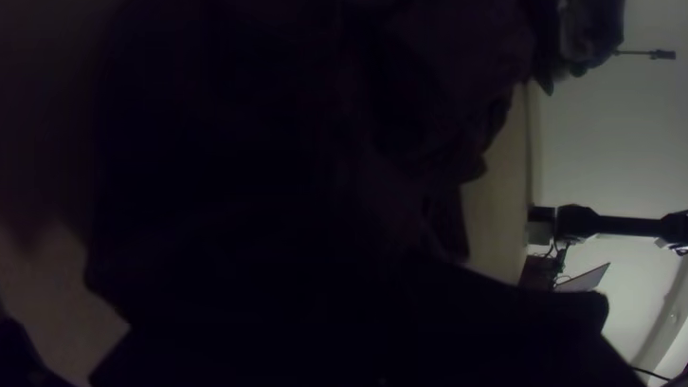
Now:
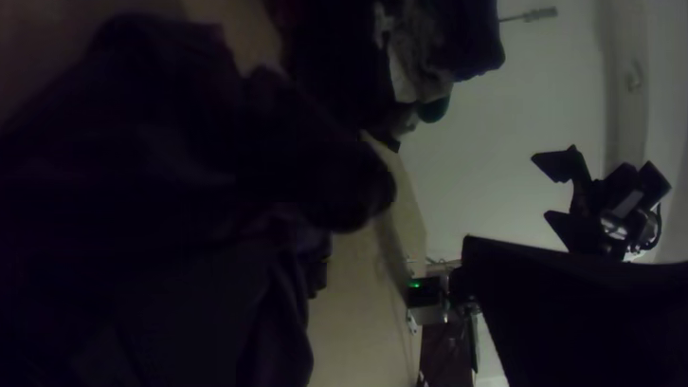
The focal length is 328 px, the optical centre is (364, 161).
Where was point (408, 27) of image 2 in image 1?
[574, 8]
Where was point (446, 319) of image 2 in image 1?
[553, 240]
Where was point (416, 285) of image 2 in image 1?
[536, 209]
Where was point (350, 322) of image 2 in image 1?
[514, 168]
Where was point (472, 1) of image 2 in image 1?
[609, 3]
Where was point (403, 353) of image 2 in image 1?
[521, 246]
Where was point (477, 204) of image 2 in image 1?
hidden
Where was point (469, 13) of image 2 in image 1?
[607, 9]
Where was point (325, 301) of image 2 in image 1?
[511, 136]
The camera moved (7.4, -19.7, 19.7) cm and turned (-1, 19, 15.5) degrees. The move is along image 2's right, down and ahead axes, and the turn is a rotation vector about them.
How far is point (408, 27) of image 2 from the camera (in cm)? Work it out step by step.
Same point in image 1: (574, 8)
Lens distortion: too large to triangulate
Depth by eye: about 29.8 cm
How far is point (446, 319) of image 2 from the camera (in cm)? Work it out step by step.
Same point in image 1: (553, 240)
Lens distortion: too large to triangulate
Depth by eye: about 50.0 cm
